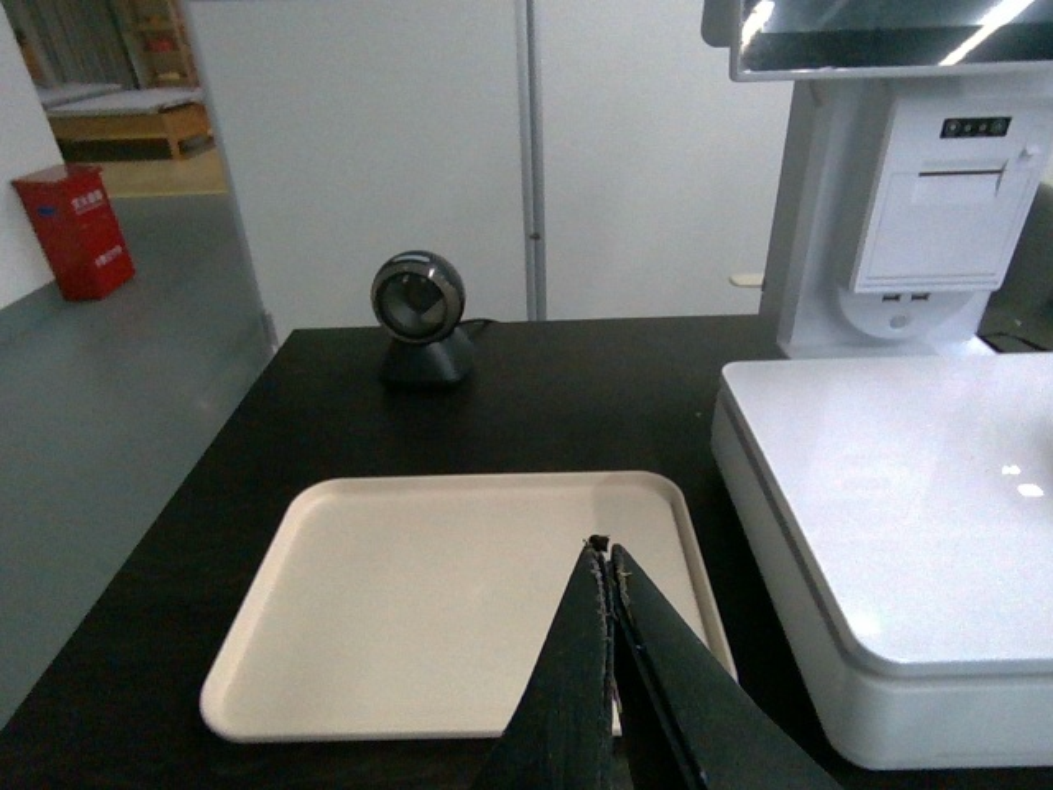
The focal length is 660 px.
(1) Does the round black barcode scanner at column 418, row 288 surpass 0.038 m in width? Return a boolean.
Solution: true
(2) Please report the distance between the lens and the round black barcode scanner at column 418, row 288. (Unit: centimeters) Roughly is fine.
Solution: approx. 63 cm
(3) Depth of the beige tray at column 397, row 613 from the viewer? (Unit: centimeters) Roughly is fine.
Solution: approx. 43 cm
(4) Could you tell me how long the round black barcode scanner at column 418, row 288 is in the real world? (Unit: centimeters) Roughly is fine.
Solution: approx. 13 cm
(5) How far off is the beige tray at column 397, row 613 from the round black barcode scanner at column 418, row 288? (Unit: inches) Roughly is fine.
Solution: approx. 13 in
